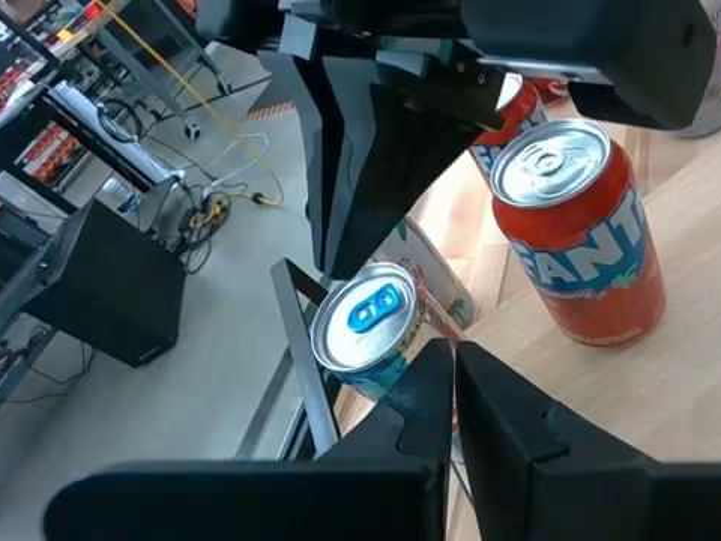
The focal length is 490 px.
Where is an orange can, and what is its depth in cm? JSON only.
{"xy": [570, 211], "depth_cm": 20.2}
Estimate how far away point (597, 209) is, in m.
0.20
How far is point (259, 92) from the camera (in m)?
3.70
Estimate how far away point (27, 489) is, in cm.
216.4
